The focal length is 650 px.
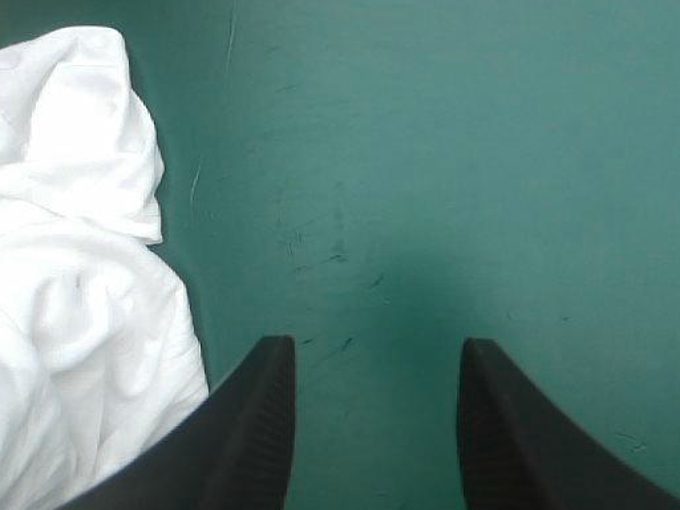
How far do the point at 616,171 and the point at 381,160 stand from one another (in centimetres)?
11.1

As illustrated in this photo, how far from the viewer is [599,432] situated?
0.303 m

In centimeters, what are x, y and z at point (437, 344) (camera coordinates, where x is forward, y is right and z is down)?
(31.1, 4.6, 4.2)

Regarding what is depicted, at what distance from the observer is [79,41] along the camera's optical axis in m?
0.325

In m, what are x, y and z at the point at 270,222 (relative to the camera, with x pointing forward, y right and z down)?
(0.320, -0.034, -0.016)

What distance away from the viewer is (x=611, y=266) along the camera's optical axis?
0.994ft

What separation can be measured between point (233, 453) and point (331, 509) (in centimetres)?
25.2

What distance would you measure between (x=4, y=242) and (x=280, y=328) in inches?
5.07

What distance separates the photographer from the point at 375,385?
31.4cm

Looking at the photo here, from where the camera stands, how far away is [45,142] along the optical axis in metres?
0.322

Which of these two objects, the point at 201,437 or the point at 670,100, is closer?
the point at 201,437

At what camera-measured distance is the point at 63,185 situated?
0.316 metres

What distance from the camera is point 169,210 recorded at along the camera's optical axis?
325mm

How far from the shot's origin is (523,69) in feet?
1.011

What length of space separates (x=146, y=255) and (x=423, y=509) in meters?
0.174

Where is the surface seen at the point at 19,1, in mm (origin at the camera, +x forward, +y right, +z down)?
(335, -162, -128)

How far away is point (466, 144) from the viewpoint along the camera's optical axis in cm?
31.1

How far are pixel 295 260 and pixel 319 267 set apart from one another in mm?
12

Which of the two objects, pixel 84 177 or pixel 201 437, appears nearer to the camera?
pixel 201 437

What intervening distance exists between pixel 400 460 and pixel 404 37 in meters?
0.201
